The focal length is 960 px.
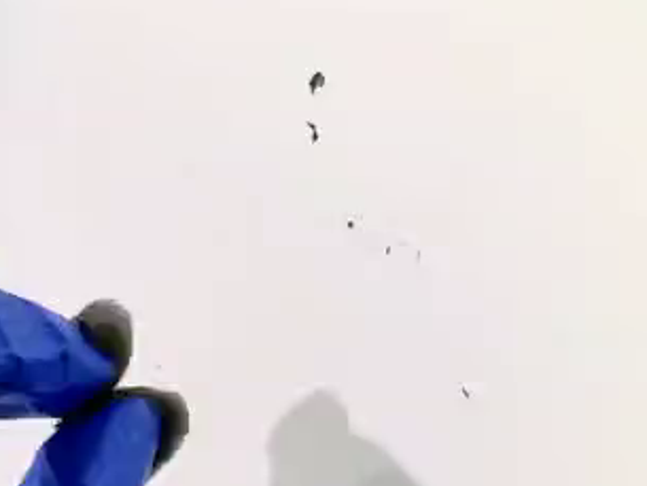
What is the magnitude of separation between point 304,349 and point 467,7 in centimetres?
6.0

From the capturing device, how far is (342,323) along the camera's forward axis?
15.8 cm

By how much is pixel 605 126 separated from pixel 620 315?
0.99 inches

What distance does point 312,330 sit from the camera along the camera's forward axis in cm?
16.3

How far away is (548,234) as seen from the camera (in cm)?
13.1

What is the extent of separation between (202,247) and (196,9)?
61 mm

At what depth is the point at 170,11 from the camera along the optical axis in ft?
0.761

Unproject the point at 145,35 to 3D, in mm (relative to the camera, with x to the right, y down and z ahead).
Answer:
(-45, -52, 240)

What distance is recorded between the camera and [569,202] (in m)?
0.130

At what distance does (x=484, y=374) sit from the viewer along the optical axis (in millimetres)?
133

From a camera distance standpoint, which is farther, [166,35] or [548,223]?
[166,35]

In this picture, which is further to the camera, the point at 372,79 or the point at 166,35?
the point at 166,35

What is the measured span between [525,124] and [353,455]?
5.5 cm

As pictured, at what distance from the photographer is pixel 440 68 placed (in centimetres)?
15.5

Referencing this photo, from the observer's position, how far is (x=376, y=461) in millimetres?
144

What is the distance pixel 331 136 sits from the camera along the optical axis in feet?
0.565

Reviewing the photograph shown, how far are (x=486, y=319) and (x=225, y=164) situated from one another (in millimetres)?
79

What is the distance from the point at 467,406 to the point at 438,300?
0.69 inches

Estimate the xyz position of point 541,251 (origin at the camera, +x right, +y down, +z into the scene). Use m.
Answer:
(0.029, 0.001, 0.132)

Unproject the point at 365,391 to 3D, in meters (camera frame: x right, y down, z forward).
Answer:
(0.007, 0.023, 0.150)
